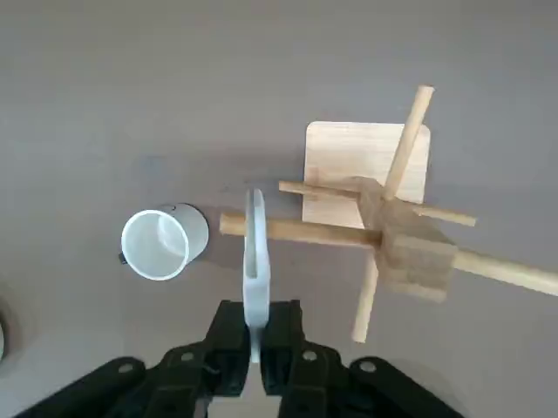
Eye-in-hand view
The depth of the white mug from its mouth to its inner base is 8 centimetres.
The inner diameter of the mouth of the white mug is 9 centimetres.
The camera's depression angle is 76 degrees.
